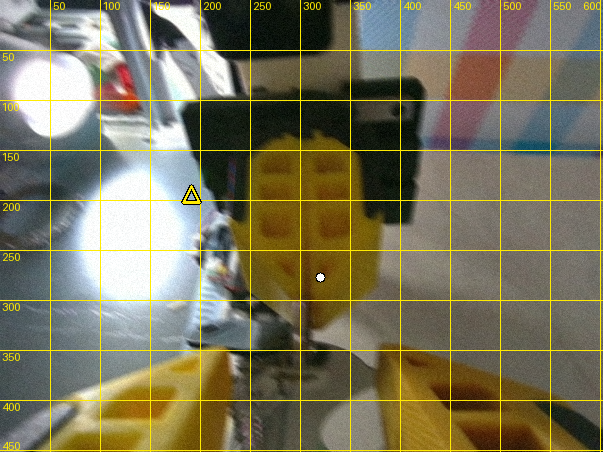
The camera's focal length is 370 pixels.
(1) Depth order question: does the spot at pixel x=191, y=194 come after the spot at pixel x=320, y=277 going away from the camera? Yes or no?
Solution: yes
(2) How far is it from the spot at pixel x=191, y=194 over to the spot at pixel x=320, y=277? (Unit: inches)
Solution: Just about 22.1 inches.
